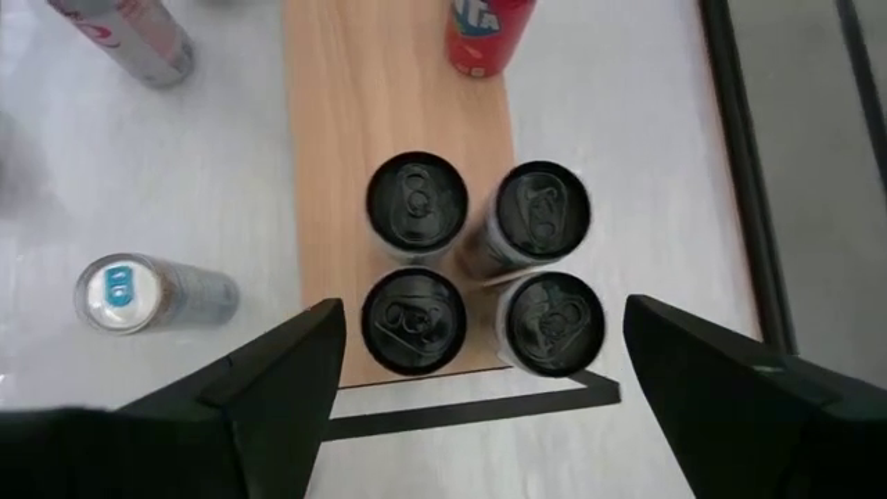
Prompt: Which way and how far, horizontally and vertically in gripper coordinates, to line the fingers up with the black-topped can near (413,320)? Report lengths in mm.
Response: Left by 25 millimeters; down by 58 millimeters.

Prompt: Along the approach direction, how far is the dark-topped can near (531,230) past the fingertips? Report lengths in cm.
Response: 13.3 centimeters.

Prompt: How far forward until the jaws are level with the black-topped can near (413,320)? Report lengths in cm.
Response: 10.4 centimeters.

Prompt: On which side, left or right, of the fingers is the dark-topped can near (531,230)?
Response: Right.

